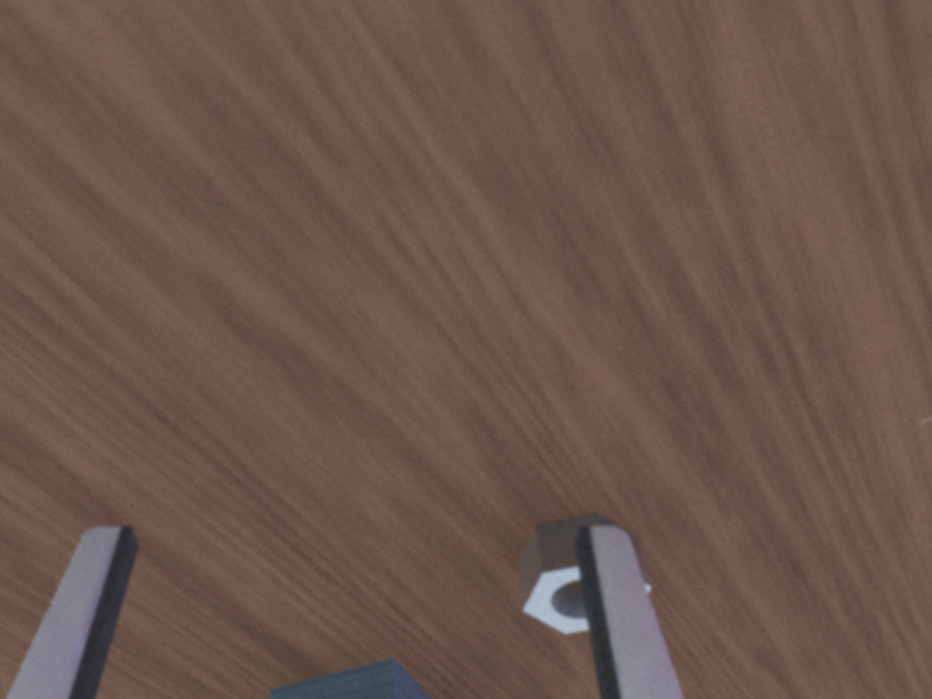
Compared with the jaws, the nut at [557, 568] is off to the right.
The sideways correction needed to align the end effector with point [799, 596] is 0.08 meters right.
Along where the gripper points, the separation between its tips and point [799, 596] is 0.01 meters.
